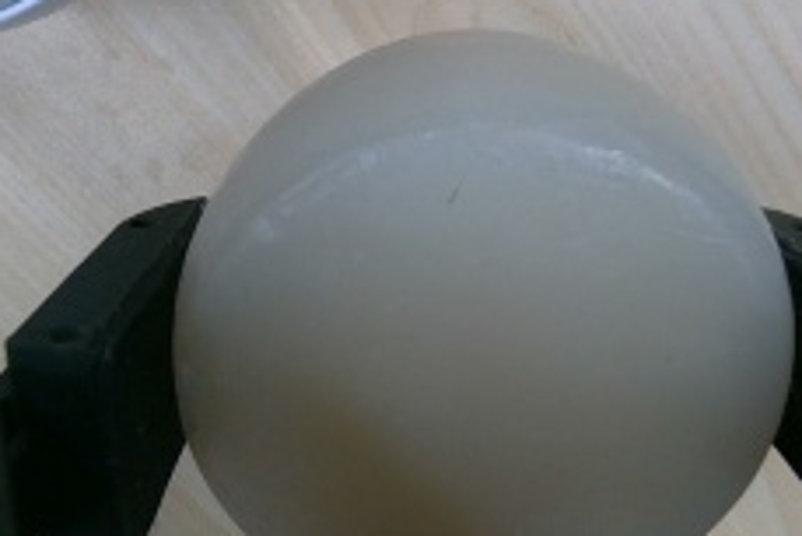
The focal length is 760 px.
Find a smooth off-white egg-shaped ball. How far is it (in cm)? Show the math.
Pixel: (485, 299)
Opposite edges: (176, 324), (789, 324)
Size in pixels = 789 - 176 = 613 px
Actual size ≈ 6.2 cm
Distance = focal length * actual size / size in pixels = 760 * 6.2 / 613 = 7.7 cm
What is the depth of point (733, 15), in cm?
18.7
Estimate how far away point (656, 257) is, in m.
0.070
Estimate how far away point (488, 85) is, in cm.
7.1
